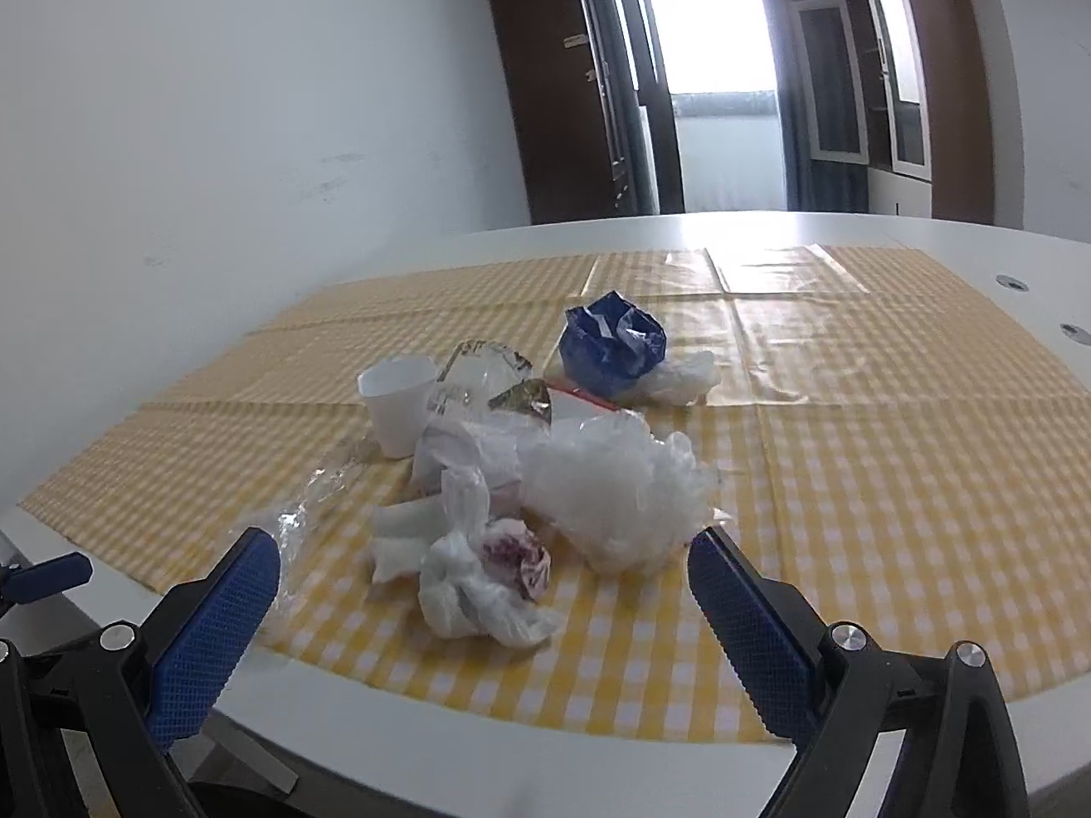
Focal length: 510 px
> Say the yellow checked cloth at (913, 460) is blown leftward. Does it drift toward the middle or the edge of the image?
1. the edge
2. the middle
2
> Suppose the image is mirrored across its vertical midline. Is the yellow checked cloth at (913, 460) then left or right of centre?
1. left
2. right
1
